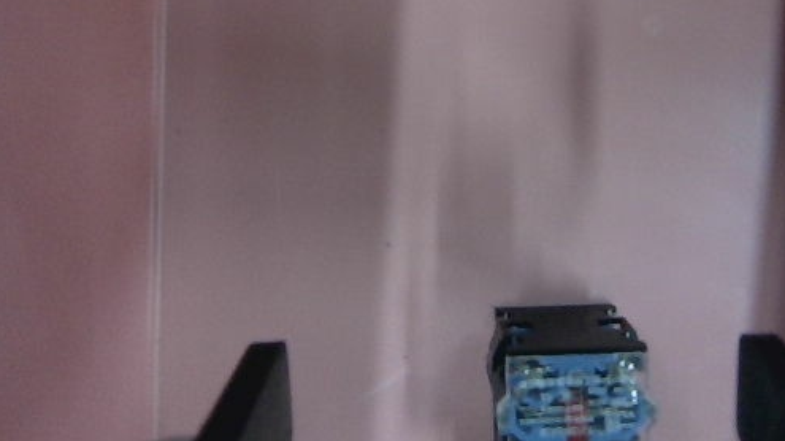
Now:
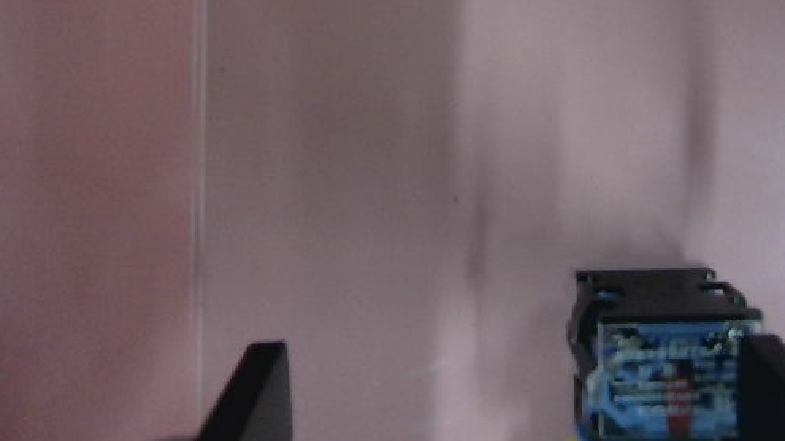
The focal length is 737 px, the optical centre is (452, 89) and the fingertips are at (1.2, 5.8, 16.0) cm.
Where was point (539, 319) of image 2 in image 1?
[463, 351]
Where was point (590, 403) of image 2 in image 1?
[500, 426]
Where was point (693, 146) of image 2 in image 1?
[598, 198]
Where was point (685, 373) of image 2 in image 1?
[581, 399]
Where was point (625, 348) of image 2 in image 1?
[529, 377]
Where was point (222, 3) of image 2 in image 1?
[179, 75]
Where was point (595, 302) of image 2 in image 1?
[507, 336]
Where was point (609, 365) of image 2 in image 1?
[516, 393]
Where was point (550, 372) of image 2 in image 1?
[473, 398]
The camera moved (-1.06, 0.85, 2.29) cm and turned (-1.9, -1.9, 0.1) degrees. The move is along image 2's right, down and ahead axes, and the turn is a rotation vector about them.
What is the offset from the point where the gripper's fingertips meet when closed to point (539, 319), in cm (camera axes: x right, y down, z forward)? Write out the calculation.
In image 1: (463, 351)
Lens distortion: small
Without the rotation = (463, 351) rotated by (1.9, 1.9, -0.1) degrees = (488, 324)
Shift in x = 488 - 539 = -51 px
Pixels from centre = 488 - 452 = 36 px
Depth = (focal length * move right - pixels from centre * move ahead) / shift = (737 * (-1.06) - 36 * 2.29) / (-51) = (-781.22 - 82.44) / (-51) = -863.66 / (-51) = 16.9 cm
Right of the camera = (x - centre x) * depth / focal length = (539 - 452) * 16.9 / 737 = 2.0 cm
Down from the camera = (y - centre y) * depth / focal length = (319 - 89) * 16.9 / 737 = 5.3 cm
Offset = (right, down, depth) - fingertips = (2.0, 5.3, 16.9) - (1.2, 5.8, 16.0) = (0.8, -0.5, 0.9) cm
Would the fingertips close on that exact spot? maybe
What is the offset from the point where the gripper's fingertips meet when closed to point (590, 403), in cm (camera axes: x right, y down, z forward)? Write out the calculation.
In image 1: (500, 426)
Lens distortion: small
Without the rotation = (500, 426) rotated by (1.9, 1.9, -0.1) degrees = (524, 398)
Shift in x = 524 - 590 = -66 px
Pixels from centre = 524 - 452 = 72 px
Depth = (focal length * move right - pixels from centre * move ahead) / shift = (737 * (-1.06) - 72 * 2.29) / (-66) = (-781.22 - 164.88) / (-66) = -946.1 / (-66) = 14.3 cm
Right of the camera = (x - centre x) * depth / focal length = (590 - 452) * 14.3 / 737 = 2.7 cm
Down from the camera = (y - centre y) * depth / focal length = (403 - 89) * 14.3 / 737 = 6.1 cm
Offset = (right, down, depth) - fingertips = (2.7, 6.1, 14.3) - (1.2, 5.8, 16.0) = (1.5, 0.3, -1.7) cm
Would the fingertips close on that exact spot? yes
